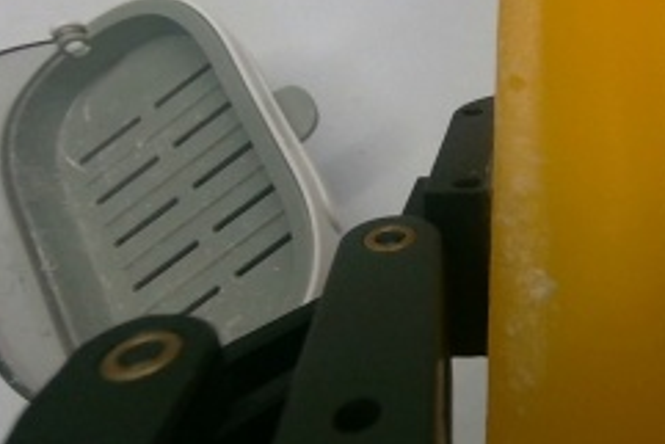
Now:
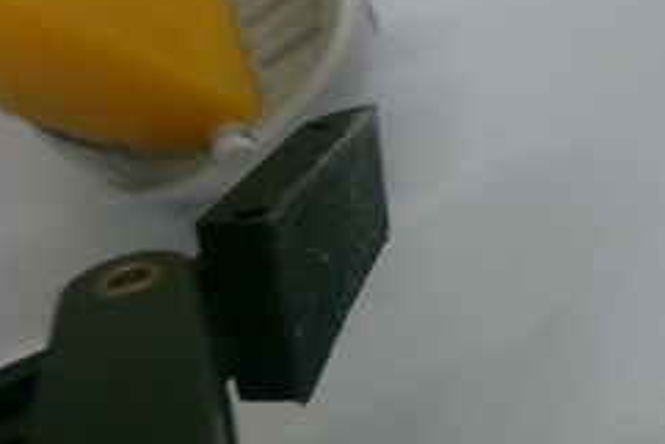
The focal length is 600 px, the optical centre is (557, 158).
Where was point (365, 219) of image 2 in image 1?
on the gripper
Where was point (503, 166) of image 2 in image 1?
hidden
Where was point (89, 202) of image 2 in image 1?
hidden
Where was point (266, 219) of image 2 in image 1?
on the gripper
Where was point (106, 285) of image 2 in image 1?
on the gripper
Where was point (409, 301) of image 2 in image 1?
out of view
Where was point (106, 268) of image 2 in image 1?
on the gripper
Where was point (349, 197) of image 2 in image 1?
on the gripper
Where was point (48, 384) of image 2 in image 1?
on the gripper
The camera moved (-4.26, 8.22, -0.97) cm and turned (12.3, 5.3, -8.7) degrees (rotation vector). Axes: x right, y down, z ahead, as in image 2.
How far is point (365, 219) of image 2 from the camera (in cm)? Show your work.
Same point in image 1: it moves with the camera, so can't triangulate
Depth: about 9.9 cm
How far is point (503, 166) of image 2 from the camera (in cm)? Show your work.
Same point in image 1: hidden, so can't triangulate
Depth: about 20.5 cm
